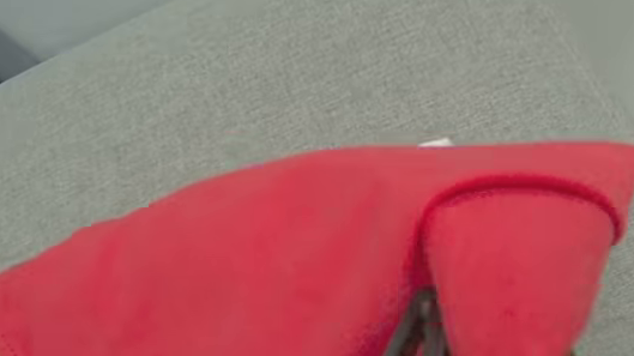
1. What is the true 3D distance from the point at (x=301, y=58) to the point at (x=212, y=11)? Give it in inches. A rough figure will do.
2
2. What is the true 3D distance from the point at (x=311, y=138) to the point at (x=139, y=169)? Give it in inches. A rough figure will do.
3
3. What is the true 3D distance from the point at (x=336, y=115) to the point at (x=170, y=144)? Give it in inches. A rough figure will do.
3
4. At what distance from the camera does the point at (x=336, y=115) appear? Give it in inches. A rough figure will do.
10
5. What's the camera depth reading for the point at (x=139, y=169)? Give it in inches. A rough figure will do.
10
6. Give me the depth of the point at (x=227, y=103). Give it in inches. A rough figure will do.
11
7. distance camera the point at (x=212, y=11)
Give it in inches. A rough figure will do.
11
